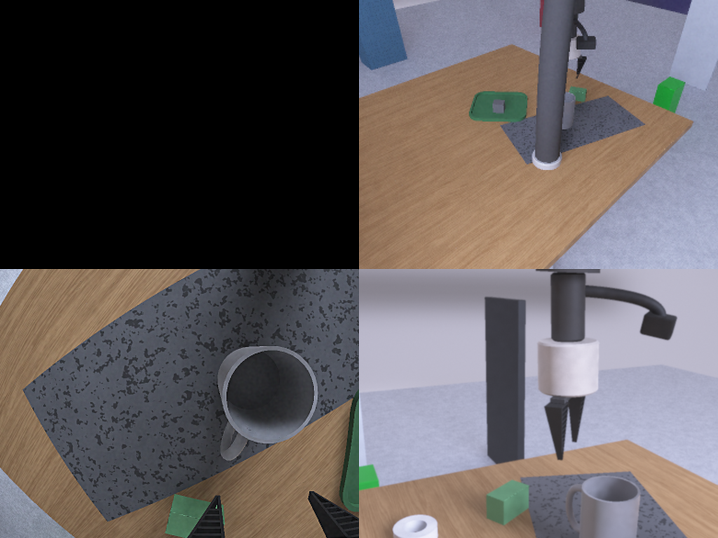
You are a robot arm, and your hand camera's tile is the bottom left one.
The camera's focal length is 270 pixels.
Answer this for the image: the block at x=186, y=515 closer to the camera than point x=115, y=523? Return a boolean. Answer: true
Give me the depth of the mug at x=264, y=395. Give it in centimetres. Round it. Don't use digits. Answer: twenty-eight centimetres
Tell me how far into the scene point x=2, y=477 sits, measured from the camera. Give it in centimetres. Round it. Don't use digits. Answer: one hundred thirty-nine centimetres
